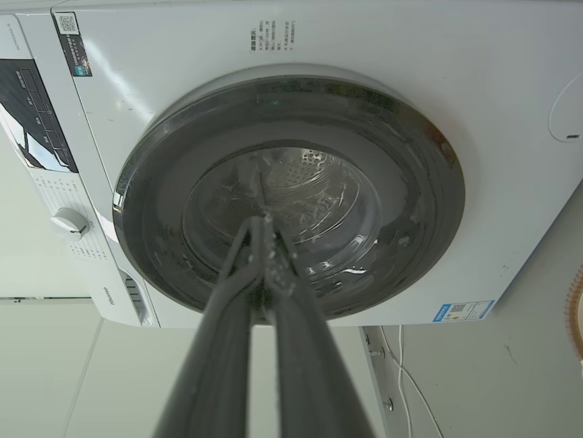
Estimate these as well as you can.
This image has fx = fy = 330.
<question>In terms of distance to the camera, which is greater: the spot at pixel (459,149) or the spot at pixel (527,340)?</question>
<answer>The spot at pixel (527,340)</answer>
<question>The spot at pixel (527,340) from the spot at pixel (395,147), distance, in centimetres?</question>
<answer>55cm</answer>
<question>Judging by depth only, is the spot at pixel (95,420) nearer to the viewer than the spot at pixel (46,330)? Reply YES or NO.</question>
<answer>YES</answer>
<question>Let me know the depth of the spot at pixel (395,147). Measure in centimetres.</question>
<answer>40cm</answer>
<question>Looking at this photo, what's the depth of the spot at pixel (75,321), in centimetres?</question>
<answer>141cm</answer>
<question>How far does the spot at pixel (517,274) lie from the point of view of this shot, in centimetres?</question>
<answer>68cm</answer>
<question>The spot at pixel (95,420) to the spot at pixel (75,321), how far, in centimetres?</question>
<answer>46cm</answer>
<question>Distance, the spot at pixel (46,330) to the spot at pixel (517,274), in centimetres?</question>
<answer>171cm</answer>
